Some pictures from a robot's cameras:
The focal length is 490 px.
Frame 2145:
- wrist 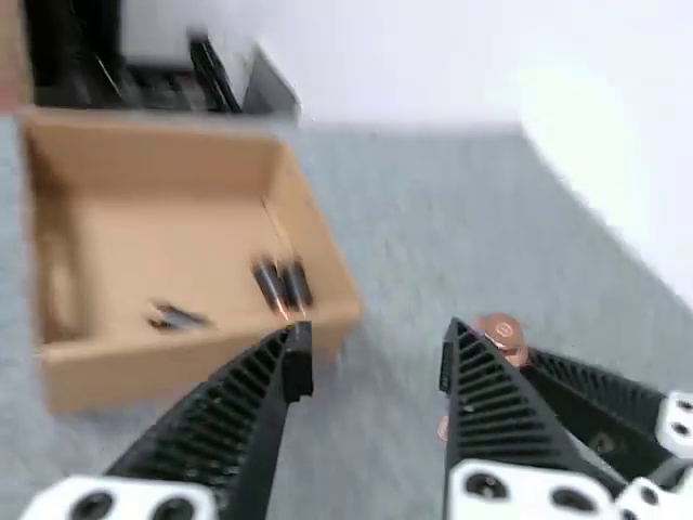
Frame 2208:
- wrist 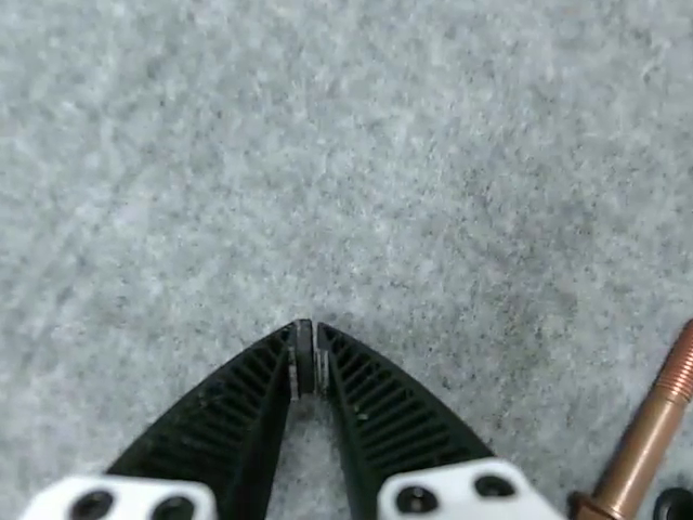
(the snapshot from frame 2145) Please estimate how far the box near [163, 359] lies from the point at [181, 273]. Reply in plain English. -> Between the box near [163, 359] and the point at [181, 273], the distance is 4.6 in.
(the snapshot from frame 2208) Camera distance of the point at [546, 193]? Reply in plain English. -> Looking through the camera, the point at [546, 193] is about 5.8 in away.
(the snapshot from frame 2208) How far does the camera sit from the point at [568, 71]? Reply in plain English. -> Looking through the camera, the point at [568, 71] is about 5.9 in away.
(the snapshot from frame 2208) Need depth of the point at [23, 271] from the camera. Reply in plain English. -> The depth of the point at [23, 271] is 5.0 in.
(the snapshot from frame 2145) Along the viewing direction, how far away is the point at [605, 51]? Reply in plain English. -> Seen from the camera, the point at [605, 51] lies at a depth of 25.3 in.
